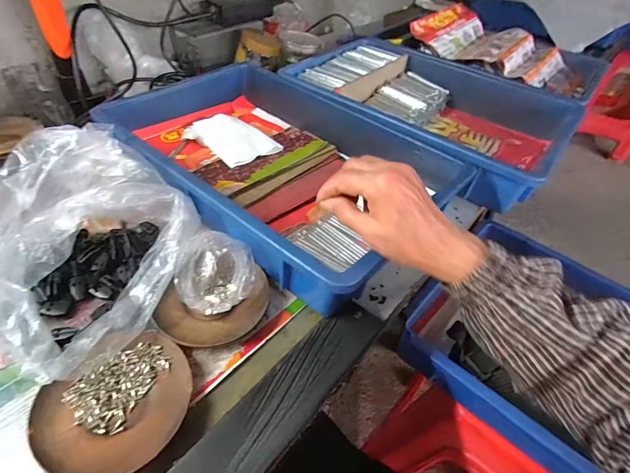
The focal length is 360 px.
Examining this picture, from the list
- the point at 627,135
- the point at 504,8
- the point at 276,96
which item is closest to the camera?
the point at 276,96

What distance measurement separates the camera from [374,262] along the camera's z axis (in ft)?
1.020

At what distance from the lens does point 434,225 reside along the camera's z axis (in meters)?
0.282

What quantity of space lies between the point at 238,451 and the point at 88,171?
302 mm

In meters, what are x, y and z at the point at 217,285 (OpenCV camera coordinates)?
(-0.103, 0.051, 0.366)

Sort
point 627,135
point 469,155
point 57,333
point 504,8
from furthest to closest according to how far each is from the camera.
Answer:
point 627,135, point 504,8, point 469,155, point 57,333

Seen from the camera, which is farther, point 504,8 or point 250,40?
point 504,8

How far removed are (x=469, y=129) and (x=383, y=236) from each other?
0.495 m

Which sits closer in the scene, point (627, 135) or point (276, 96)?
point (276, 96)

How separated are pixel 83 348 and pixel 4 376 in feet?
0.285

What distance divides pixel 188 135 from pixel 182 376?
365mm

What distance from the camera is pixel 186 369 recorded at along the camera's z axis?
295 mm

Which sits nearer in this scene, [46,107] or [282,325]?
[282,325]

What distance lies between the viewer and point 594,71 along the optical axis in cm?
81.7

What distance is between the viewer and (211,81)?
58.6 cm

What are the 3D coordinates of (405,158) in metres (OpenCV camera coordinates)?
(0.124, -0.110, 0.513)

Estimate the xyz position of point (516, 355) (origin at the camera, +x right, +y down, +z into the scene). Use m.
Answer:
(0.149, 0.088, 0.279)

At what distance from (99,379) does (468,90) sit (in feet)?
2.513

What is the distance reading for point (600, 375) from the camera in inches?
10.36

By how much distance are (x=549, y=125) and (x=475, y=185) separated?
0.856 feet

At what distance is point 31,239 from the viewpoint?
31.3 cm

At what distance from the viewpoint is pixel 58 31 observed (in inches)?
18.46

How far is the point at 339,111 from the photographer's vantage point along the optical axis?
54.8 cm
